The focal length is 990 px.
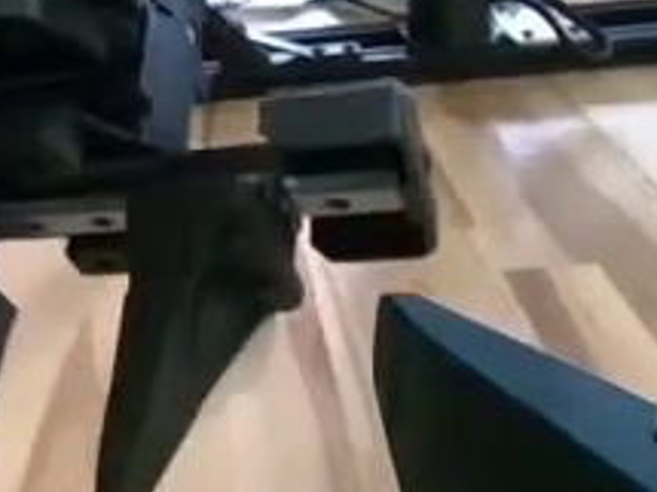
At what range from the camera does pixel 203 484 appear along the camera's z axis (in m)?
0.369

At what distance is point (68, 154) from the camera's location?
0.240 meters

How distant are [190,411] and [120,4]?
0.322ft

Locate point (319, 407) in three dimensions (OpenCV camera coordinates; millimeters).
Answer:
(-6, 63, 406)

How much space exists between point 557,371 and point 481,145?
518 millimetres

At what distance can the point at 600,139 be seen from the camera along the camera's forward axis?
60.7 cm

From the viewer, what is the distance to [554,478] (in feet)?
0.259

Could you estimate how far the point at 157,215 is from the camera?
8.87 inches

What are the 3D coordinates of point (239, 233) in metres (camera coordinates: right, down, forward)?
(-0.021, -0.003, 0.230)

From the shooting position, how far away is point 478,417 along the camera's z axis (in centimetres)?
8.9

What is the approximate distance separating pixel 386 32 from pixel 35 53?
0.510 m

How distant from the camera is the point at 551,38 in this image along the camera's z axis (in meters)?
0.691

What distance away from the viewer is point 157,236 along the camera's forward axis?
225mm

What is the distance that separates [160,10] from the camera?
26.1 centimetres

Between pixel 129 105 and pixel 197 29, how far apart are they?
0.194 ft

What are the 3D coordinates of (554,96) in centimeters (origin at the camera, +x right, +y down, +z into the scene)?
(13.4, -9.4, 65.8)
